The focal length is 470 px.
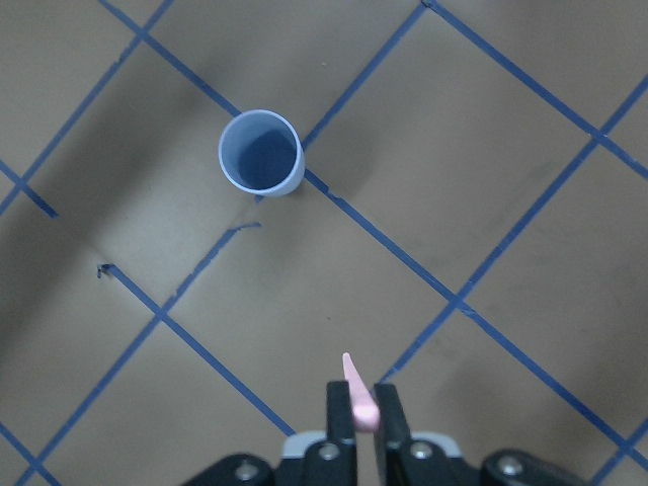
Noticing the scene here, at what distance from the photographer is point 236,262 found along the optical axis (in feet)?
1.793

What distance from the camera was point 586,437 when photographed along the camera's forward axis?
19.85 inches

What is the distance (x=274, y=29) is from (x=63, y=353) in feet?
1.510

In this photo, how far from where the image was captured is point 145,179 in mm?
559

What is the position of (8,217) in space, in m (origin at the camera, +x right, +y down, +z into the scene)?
(-0.390, -0.032, 0.576)

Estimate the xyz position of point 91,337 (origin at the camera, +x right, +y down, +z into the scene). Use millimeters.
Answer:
(-280, 113, 563)

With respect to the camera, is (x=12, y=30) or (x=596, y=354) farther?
(x=12, y=30)

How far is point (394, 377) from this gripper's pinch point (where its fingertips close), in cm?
38.3

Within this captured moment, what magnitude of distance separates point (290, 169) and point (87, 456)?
418mm

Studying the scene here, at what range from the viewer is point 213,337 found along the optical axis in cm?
54.8

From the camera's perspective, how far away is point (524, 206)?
514mm

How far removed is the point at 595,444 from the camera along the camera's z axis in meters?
0.503

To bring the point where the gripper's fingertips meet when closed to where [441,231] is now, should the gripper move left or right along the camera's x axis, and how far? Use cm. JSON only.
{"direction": "right", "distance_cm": 11.7}

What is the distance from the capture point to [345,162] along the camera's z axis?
53.6 cm

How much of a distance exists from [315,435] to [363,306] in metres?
0.387

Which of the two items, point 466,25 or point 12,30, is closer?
point 466,25

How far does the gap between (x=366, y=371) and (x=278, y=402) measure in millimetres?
106

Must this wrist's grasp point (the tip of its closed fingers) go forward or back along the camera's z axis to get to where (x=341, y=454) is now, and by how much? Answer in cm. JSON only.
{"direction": "back", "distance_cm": 4.8}

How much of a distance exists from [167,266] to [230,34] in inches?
11.10

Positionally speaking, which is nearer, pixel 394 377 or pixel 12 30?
pixel 394 377

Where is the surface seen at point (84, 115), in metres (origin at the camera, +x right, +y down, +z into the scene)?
(-0.292, -0.154, 0.569)

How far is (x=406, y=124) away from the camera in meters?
0.529

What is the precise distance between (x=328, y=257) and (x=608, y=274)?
302 mm

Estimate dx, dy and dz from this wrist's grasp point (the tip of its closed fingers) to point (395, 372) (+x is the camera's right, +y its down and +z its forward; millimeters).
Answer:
(66, 86, 366)

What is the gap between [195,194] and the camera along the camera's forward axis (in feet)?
1.814
